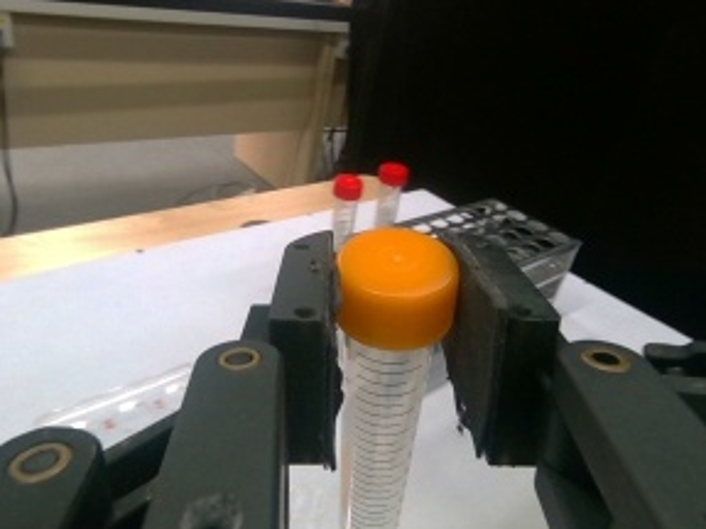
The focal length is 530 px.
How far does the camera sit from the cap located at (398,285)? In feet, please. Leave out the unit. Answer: 0.3
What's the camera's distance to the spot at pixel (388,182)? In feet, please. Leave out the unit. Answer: 1.3
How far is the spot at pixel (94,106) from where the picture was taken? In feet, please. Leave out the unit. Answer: 4.9
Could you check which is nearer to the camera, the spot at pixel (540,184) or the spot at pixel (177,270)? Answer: spot at pixel (177,270)
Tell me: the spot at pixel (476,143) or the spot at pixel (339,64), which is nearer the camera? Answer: spot at pixel (476,143)
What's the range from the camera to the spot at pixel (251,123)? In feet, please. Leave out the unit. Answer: 5.9
